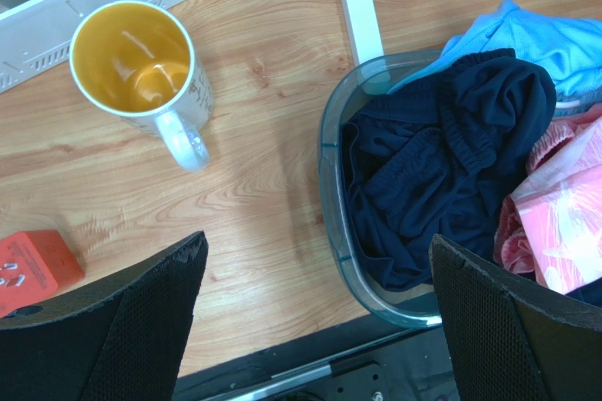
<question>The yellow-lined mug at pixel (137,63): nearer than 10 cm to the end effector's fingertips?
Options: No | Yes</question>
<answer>No</answer>
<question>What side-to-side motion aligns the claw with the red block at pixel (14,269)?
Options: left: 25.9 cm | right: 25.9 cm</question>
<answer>left: 25.9 cm</answer>
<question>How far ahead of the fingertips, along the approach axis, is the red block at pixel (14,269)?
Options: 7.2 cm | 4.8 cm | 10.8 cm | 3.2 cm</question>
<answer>7.2 cm</answer>
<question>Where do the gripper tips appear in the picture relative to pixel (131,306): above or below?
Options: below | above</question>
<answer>above</answer>
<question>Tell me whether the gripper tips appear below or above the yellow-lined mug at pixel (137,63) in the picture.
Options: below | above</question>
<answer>below</answer>
